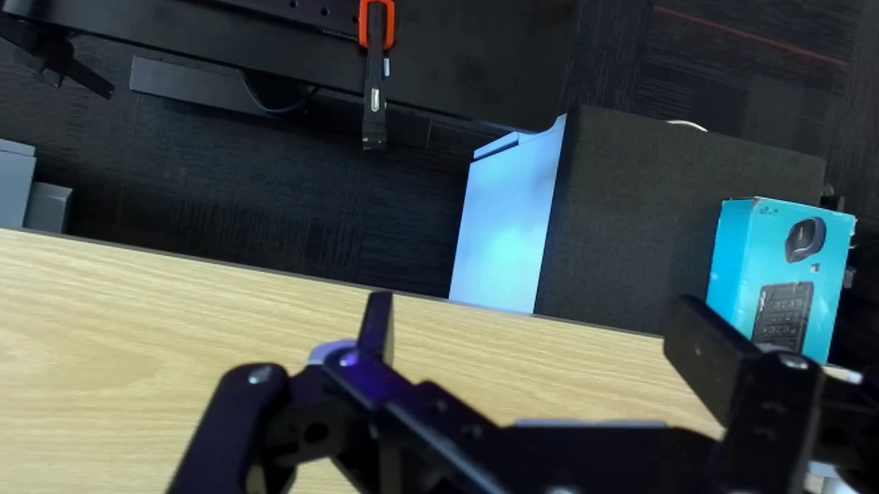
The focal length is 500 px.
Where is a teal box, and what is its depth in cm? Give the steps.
Location: (783, 268)
Opposite edges: (711, 262), (841, 289)
Size in pixels = √((841 − 711)² + (289 − 262)²) = 133 px
Physical size ≈ 20.1 cm
Depth = focal length × physical size ÷ size in pixels = 500 × 20.1 ÷ 133 = 75.6 cm
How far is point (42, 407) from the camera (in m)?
0.384
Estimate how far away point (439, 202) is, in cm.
123.8
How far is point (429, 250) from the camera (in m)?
1.245
